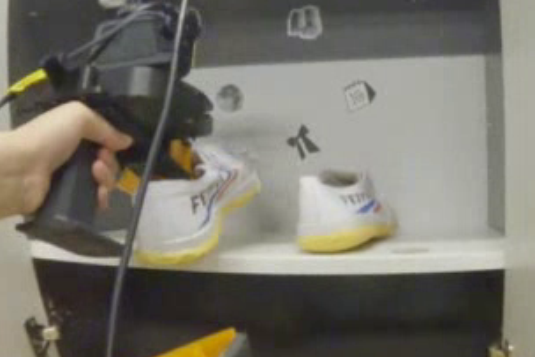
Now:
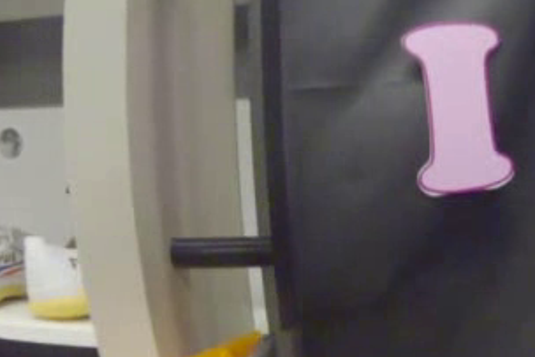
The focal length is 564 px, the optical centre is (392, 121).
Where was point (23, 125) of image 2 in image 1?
[242, 82]
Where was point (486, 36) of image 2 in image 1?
out of view
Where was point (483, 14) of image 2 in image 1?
out of view
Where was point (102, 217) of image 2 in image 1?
out of view
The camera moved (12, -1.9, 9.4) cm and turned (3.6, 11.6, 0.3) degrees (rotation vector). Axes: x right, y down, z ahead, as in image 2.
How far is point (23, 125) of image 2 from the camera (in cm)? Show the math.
Match in image 1: (242, 82)
Lens distortion: too large to triangulate
Estimated depth: about 59.0 cm
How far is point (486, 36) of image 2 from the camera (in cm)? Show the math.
Match in image 1: out of view, so can't triangulate
Estimated depth: about 97.2 cm
